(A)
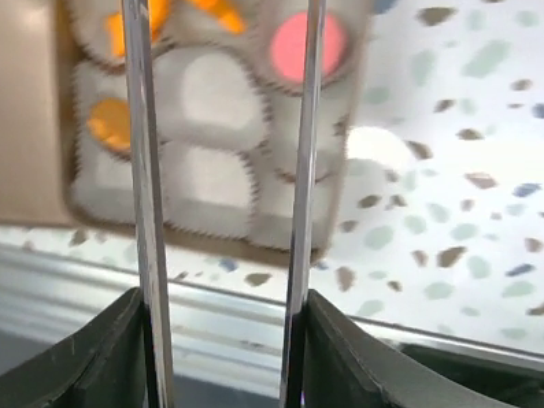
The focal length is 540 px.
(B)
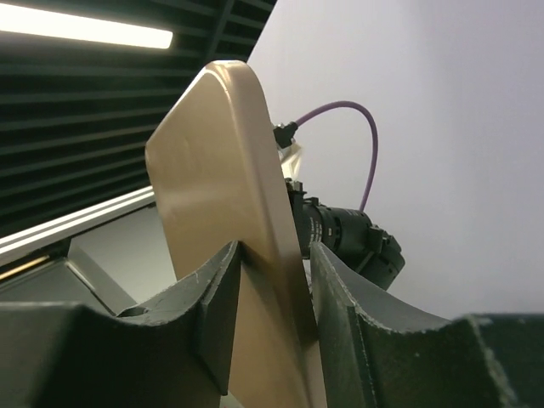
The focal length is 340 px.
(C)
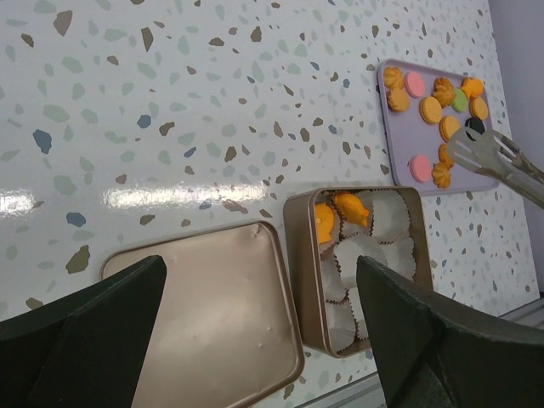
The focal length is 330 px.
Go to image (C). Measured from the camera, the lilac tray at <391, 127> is 0.515 metres away.
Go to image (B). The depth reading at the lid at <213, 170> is 0.157 metres.
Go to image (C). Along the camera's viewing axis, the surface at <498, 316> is 0.604 metres out.
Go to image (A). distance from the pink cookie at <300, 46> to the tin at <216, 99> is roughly 0.063 metres
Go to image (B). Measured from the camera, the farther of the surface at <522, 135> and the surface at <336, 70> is the surface at <336, 70>.
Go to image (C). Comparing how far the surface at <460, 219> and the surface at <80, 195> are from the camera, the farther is the surface at <460, 219>.
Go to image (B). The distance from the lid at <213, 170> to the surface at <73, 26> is 2.380 metres.
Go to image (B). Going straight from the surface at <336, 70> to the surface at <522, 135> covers 0.380 metres.
